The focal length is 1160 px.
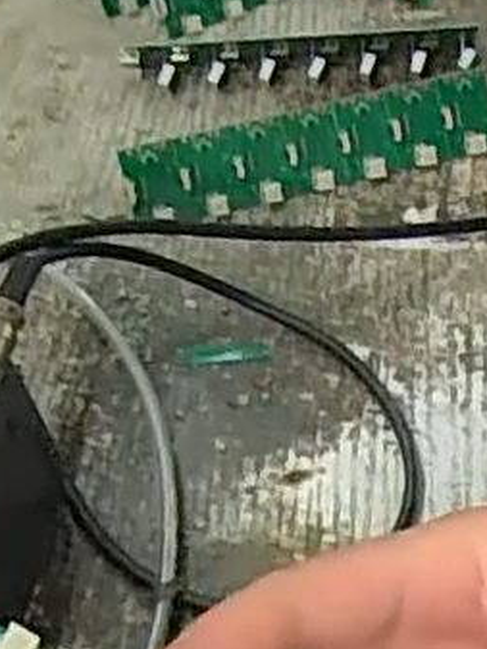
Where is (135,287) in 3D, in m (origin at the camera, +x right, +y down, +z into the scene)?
(-0.037, -0.013, 0.406)

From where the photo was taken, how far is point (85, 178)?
440 mm

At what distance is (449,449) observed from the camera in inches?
13.85

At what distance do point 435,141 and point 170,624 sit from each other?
0.20 m

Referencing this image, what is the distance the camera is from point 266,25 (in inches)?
19.22

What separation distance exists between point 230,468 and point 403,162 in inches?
5.38

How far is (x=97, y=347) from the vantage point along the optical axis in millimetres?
392

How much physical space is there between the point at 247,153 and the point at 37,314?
0.303ft

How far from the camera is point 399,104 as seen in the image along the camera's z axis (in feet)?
1.37

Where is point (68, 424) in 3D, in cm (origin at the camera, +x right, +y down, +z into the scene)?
(-5.5, 3.1, 37.6)

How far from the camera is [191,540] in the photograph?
1.131 ft

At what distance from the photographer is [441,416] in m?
0.36

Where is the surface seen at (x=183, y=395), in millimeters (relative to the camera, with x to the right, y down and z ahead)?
(-19, 23, 376)

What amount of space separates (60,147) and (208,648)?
0.27 metres

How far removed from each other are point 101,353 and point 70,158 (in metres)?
0.10

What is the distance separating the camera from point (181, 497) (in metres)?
0.35

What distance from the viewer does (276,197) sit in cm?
42.0
